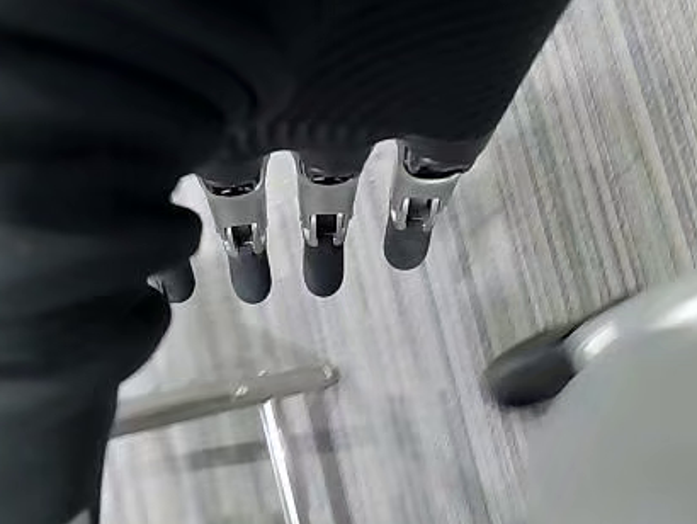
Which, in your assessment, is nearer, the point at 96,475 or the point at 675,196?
the point at 96,475

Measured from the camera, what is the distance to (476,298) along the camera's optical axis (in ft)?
1.997

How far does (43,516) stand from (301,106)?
0.221 ft

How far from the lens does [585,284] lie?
1.840 ft

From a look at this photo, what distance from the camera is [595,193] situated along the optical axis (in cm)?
55.7

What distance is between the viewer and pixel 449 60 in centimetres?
8.3

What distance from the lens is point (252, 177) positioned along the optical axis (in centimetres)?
13.7

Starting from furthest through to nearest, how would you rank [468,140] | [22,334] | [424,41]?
[468,140] > [424,41] > [22,334]

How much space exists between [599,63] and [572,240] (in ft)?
0.534

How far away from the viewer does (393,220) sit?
0.182 metres

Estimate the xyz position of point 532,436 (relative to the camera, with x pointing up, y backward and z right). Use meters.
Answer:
(-0.186, -0.582, 0.194)

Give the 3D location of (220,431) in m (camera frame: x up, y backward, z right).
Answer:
(-0.264, -0.801, -0.199)

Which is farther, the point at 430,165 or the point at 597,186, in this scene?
the point at 597,186

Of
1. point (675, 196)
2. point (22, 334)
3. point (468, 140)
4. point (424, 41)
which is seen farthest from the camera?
point (675, 196)

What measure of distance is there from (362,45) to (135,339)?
0.048 metres

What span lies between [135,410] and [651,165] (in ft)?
1.649

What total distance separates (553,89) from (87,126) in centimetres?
58.6

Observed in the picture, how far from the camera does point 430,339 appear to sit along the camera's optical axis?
63.3cm

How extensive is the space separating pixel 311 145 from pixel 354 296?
0.581m

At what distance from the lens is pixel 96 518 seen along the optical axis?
0.073 m

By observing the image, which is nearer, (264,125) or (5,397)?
(5,397)

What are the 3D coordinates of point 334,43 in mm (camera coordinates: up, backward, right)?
(27, -73, -2)

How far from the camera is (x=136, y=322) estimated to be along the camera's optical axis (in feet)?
0.213
